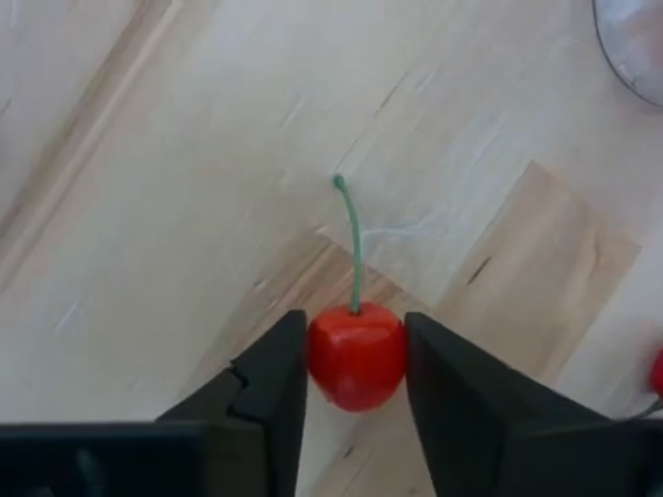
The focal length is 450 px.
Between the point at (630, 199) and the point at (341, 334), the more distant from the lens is the point at (630, 199).
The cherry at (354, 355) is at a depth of four inches.
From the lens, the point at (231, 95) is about four inches away.
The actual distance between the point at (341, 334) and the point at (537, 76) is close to three inches.
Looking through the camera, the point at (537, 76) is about five inches away.
